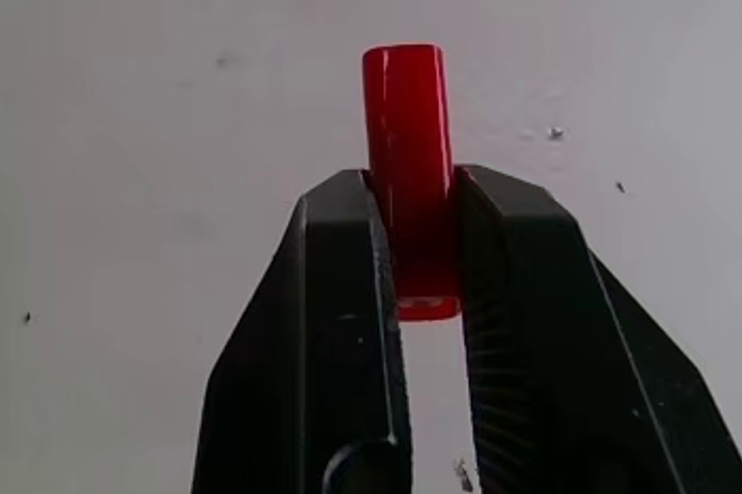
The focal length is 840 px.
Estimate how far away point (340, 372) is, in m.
0.06
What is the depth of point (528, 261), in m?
0.07
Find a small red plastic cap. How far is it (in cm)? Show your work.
Location: (405, 75)
Endpoints: (403, 45), (420, 318)
Apparent size = √((420 − 403)² + (318 − 45)²) = 274 px
Real size ≈ 3.4 cm
Distance from the camera = focal length × real size ÷ apparent size = 840 × 3.4 ÷ 274 = 10.4 cm
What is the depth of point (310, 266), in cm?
7.3
